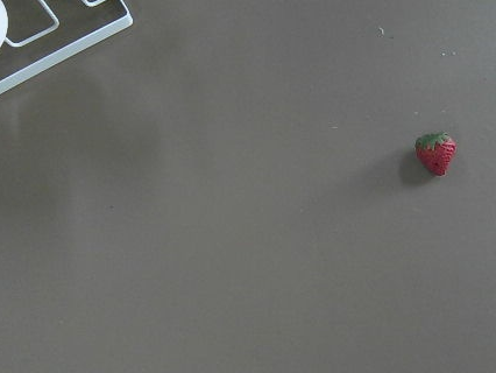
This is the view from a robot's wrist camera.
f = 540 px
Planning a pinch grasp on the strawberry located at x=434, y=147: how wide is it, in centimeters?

3.0 centimeters

